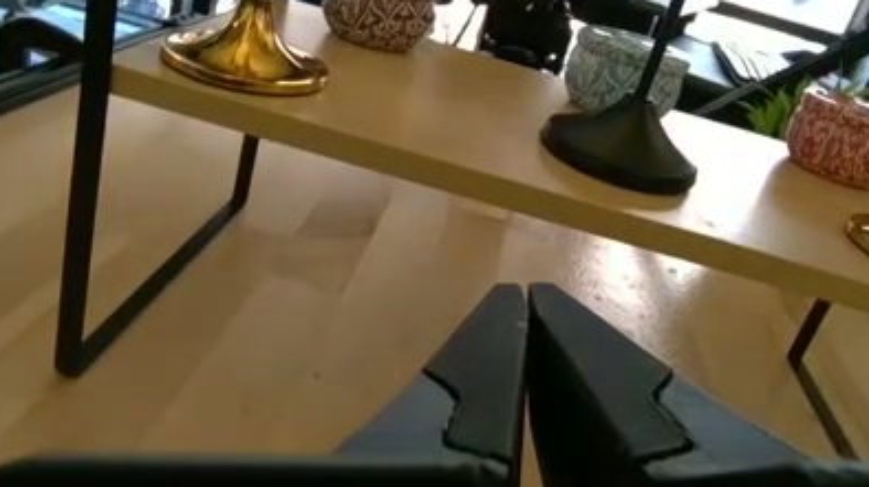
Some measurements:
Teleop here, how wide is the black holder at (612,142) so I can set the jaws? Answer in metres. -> roughly 0.056 metres
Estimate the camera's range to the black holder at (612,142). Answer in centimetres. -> Somewhere near 29.0 centimetres.
